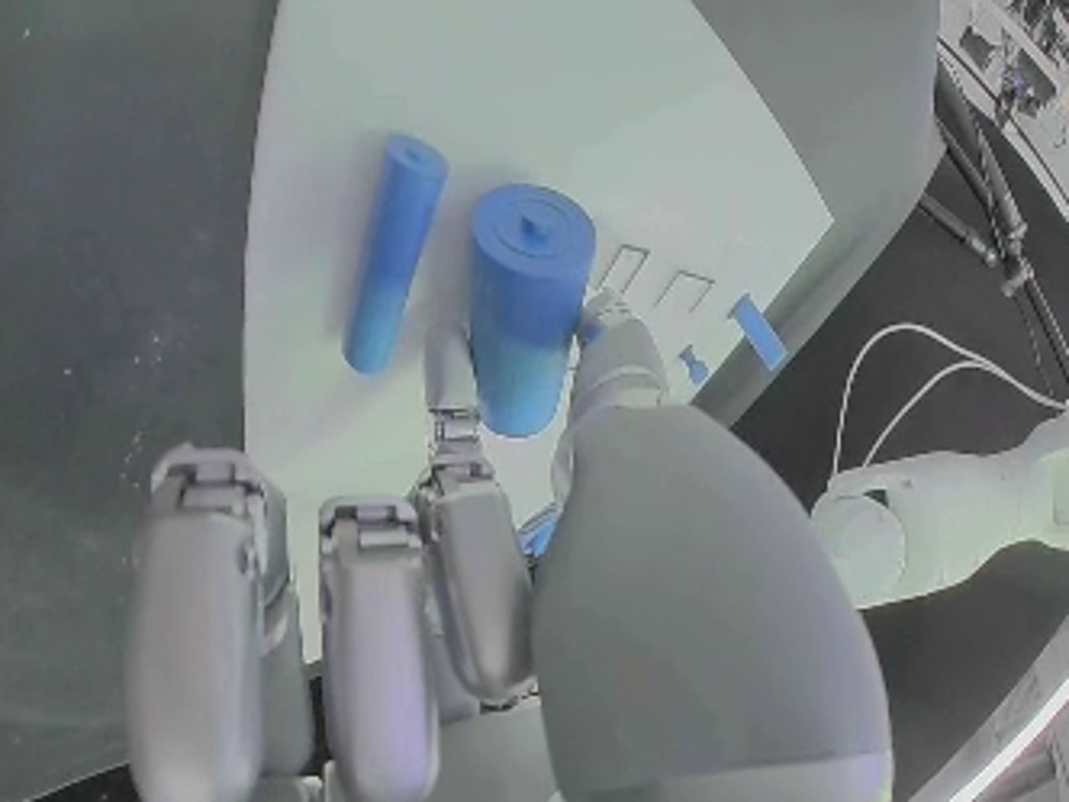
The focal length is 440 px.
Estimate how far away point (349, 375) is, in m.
0.13
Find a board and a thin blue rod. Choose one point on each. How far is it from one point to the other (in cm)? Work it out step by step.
Board: pixel (597, 1), depth ≈ 8.4 cm
Thin blue rod: pixel (391, 256), depth ≈ 9.0 cm
Offset across the image ≈ 7.0 cm
Depth offset = 9.0 − 8.4 = 0.6 cm
Distance = √(offset across the image² + depth offset²) = √(7.0² + 0.6²) = 7.0 cm
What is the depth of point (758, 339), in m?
0.26
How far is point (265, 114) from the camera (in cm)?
6.4
